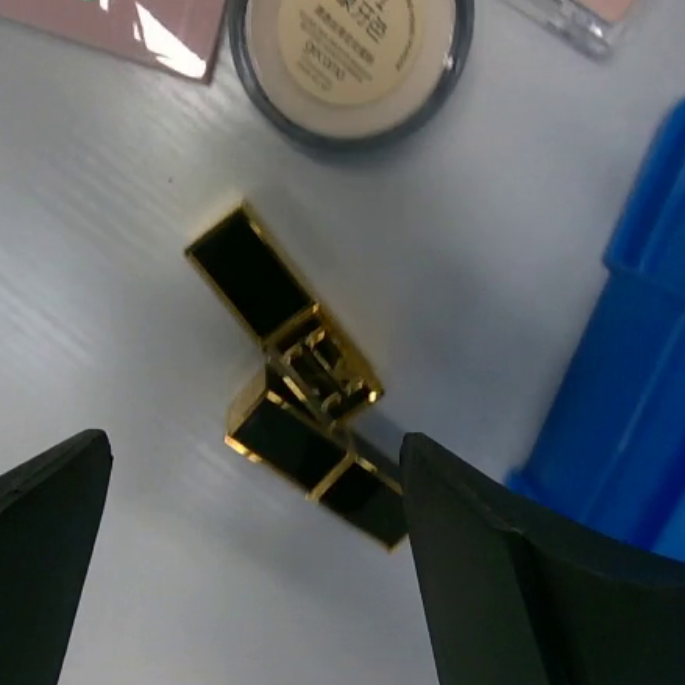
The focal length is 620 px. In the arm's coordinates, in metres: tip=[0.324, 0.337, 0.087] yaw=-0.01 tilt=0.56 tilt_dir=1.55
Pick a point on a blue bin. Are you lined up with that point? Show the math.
Blue bin: pixel (648, 447)
Going straight down, the gripper lands at: (258, 374)
Gap right in the picture ≈ 0.103 m
Gap up in the picture ≈ -0.005 m
Picture right, in the arm's axes = (cos(yaw), sin(yaw)) = (cos(-0.01), sin(-0.01)) = (1.000, -0.010)
Picture up, in the arm's axes = (-sin(yaw), cos(yaw)) = (0.010, 1.000)
Move = gap right × picture right + gap up × picture up = 0.103 × (1.000, -0.010) + (-0.005) × (0.010, 1.000) = (0.103, -0.006) m
Target = tip + move = (0.324, 0.337) + (0.103, -0.006) = (0.427, 0.331) m
Length of the move = √(0.103² + (-0.006)²) = 0.103 m
Lined up (within 0.02 m)? 0.103 ≥ 0.02, so no
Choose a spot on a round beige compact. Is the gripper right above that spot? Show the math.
Round beige compact: pixel (344, 69)
Going straight down, the gripper lands at: (258, 374)
Gap right in the picture ≈ 0.023 m
Gap up in the picture ≈ 0.088 m
Picture right, in the arm's axes = (cos(yaw), sin(yaw)) = (cos(-0.01), sin(-0.01)) = (1.000, -0.010)
Picture up, in the arm's axes = (-sin(yaw), cos(yaw)) = (0.010, 1.000)
Move = gap right × picture right + gap up × picture up = 0.023 × (1.000, -0.010) + 0.088 × (0.010, 1.000) = (0.024, 0.088) m
Target = tip + move = (0.324, 0.337) + (0.024, 0.088) = (0.348, 0.425) m
Length of the move = √(0.024² + 0.088²) = 0.091 m
Lined up (within 0.02 m)? 0.091 ≥ 0.02, so no
